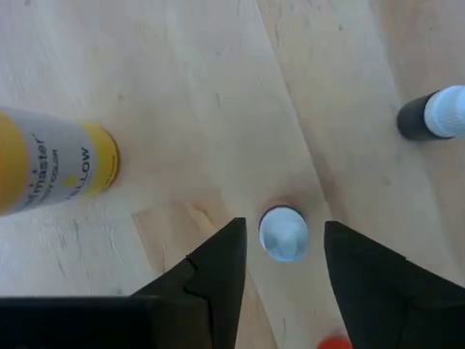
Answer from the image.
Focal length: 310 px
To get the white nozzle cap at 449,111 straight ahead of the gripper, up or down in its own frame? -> In the gripper frame, pointing straight at the white nozzle cap at 449,111 requires the gripper to move up.
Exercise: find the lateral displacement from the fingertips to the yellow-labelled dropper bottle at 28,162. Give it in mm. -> Laterally, the yellow-labelled dropper bottle at 28,162 lies away from the gripper tips by 74 mm to the left.
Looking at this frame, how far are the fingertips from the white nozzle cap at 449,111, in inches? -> From the fingertips, the distance to the white nozzle cap at 449,111 comes to 2.7 in.
